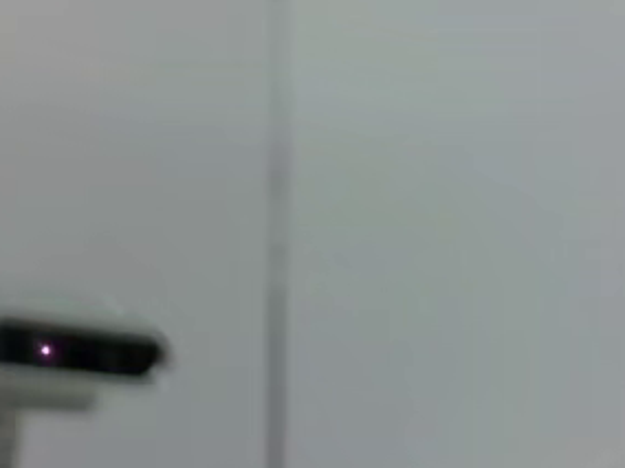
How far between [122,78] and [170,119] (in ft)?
0.128

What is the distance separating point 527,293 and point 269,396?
0.599ft

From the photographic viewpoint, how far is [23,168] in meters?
0.821

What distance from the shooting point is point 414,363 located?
2.868 ft

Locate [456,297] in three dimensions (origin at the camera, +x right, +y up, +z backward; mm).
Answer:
(95, -42, -872)

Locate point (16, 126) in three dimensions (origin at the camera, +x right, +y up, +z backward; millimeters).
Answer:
(-181, 66, -817)

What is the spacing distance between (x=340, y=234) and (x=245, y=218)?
62 millimetres

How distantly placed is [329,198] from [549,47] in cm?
17.1

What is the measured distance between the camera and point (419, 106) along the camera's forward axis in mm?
851

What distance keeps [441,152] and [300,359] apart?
0.531ft

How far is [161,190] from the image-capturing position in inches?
32.91

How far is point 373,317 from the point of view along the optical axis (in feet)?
2.841

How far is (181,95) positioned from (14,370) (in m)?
0.339

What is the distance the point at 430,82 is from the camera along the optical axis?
850mm

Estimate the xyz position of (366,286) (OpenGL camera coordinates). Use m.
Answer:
(0.035, -0.034, -0.863)

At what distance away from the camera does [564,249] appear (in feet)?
2.877

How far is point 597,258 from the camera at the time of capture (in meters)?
0.881

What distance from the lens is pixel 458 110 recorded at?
0.855 metres
